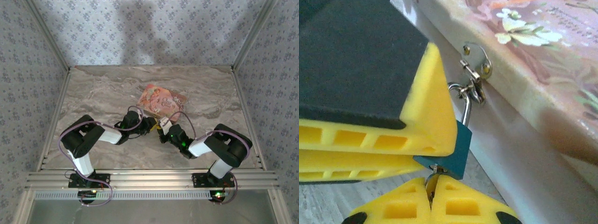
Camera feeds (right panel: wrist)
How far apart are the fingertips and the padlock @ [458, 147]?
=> approx. 2.4 centimeters
